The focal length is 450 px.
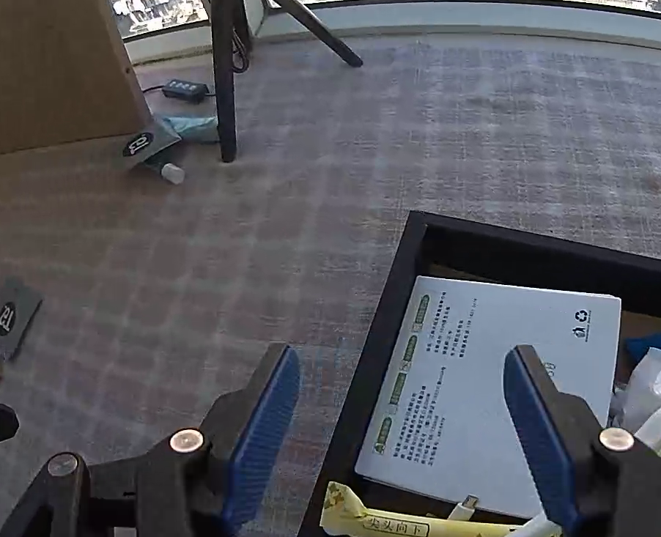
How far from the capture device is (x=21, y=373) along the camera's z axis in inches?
13.75

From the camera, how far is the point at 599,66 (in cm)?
35.2

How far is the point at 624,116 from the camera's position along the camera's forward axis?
1.050 ft

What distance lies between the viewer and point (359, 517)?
7.13 inches

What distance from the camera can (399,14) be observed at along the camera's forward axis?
0.43 metres

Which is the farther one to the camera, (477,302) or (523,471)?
(477,302)

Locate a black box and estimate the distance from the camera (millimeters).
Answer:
[392, 334], 243 millimeters

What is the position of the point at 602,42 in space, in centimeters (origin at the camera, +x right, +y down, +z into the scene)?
(28.0, -23.8, 36.7)

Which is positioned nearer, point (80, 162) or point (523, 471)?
point (523, 471)

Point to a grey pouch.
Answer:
(11,319)

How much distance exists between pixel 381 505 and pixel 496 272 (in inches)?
5.97

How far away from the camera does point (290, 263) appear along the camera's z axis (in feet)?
1.09

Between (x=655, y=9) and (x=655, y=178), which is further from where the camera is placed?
(x=655, y=9)

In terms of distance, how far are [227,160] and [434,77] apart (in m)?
0.21

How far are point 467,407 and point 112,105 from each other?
1.485 ft

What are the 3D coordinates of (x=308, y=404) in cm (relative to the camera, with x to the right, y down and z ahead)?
(-1.6, 8.6, 28.1)

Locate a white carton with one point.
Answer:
[473, 393]

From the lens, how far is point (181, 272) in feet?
1.16

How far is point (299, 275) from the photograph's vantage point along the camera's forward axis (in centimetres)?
32.5

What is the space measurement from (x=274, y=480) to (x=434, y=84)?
35.1 cm
